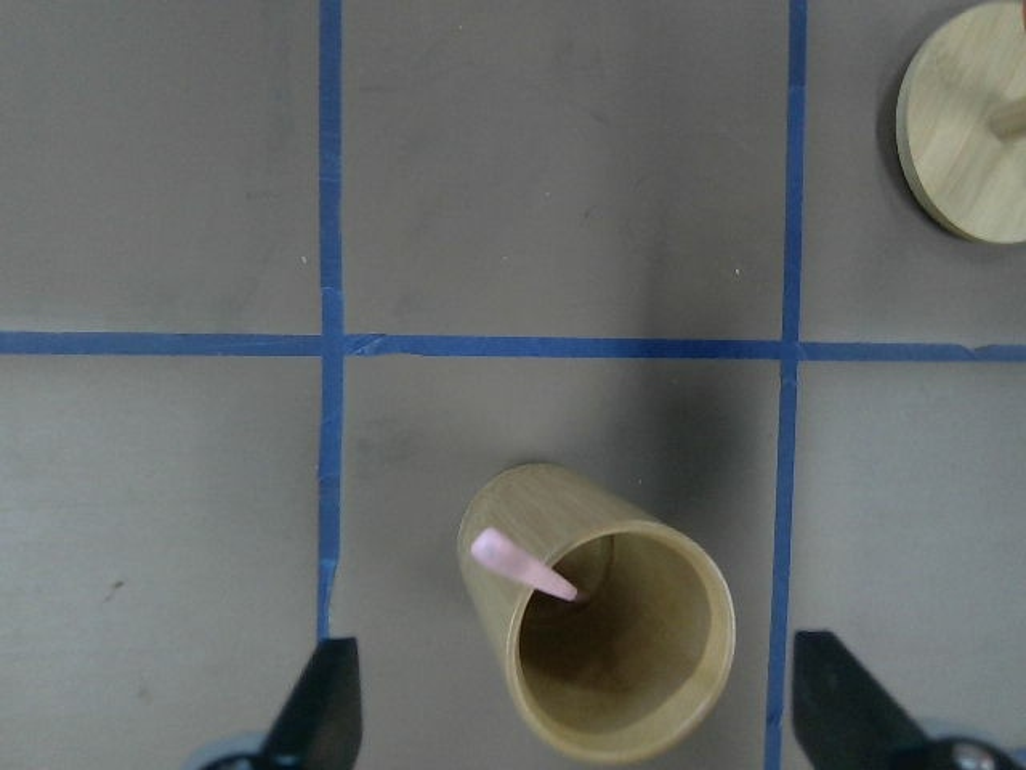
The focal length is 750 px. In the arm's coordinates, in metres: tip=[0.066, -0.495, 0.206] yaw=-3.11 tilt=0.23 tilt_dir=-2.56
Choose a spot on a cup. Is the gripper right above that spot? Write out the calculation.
Cup: at (618, 672)
Spot straight below the gripper: (485, 543)
Error right in the image ≈ 0.054 m
Error up in the image ≈ -0.057 m
Image right, in the arm's axes = (cos(yaw), sin(yaw)) = (cos(-3.11), sin(-3.11)) = (-1.000, -0.032)
Image up, in the arm's axes = (-sin(yaw), cos(yaw)) = (0.032, -1.000)
Move = error right × image right + error up × image up = 0.054 × (-1.000, -0.032) + (-0.057) × (0.032, -1.000) = (-0.056, 0.055) m
New position = tip + move = (0.066, -0.495) + (-0.056, 0.055) = (0.010, -0.440) m
Length of the move = √((-0.056)² + 0.055²) = 0.078 m
Lined up (within 0.02 m)? 0.078 ≥ 0.02, so no
